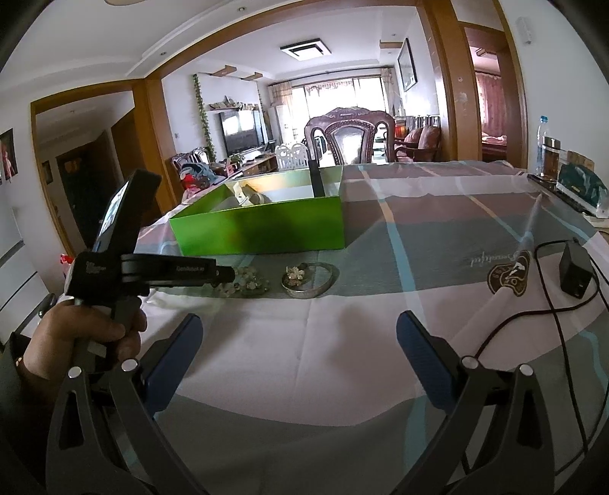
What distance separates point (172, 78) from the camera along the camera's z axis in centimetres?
261.4

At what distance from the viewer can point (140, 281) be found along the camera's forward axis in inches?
5.41

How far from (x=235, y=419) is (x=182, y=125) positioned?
4.096 meters

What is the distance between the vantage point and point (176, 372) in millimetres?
75

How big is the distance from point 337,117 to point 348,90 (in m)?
5.080

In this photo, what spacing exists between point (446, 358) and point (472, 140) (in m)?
2.416

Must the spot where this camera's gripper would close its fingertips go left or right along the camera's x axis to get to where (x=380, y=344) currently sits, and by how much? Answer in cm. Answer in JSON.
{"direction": "right", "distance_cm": 6.3}

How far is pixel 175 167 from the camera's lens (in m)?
2.910

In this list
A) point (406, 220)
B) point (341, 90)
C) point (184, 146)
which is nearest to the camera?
point (406, 220)

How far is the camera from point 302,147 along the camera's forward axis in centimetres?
477.1

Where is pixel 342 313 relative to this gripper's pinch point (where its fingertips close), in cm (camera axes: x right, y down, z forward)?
(3.7, 2.5, 8.2)

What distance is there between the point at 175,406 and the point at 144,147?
3.688 meters

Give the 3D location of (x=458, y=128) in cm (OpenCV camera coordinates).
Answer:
(145.1, -110.2, 160.7)

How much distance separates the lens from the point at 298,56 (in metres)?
3.543

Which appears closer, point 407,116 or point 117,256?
point 117,256

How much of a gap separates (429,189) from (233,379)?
1.588 feet

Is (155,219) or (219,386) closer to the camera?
(219,386)

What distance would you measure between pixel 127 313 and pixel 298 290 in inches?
6.80

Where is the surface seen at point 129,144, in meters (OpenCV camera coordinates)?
(-2.859, -1.725, 2.838)

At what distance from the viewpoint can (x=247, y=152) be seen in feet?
15.008

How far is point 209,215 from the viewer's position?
0.317 m

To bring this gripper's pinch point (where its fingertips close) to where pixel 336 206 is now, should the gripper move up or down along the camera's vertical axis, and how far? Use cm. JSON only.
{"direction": "up", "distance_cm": 8.6}

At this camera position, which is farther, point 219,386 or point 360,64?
point 360,64

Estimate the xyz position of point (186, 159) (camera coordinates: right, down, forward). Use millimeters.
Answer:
(-1778, -1356, 3122)

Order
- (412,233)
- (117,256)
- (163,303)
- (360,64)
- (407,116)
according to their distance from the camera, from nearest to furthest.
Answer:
(117,256) → (163,303) → (412,233) → (407,116) → (360,64)

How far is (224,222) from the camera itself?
319 millimetres

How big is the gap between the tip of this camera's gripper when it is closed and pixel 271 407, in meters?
0.081
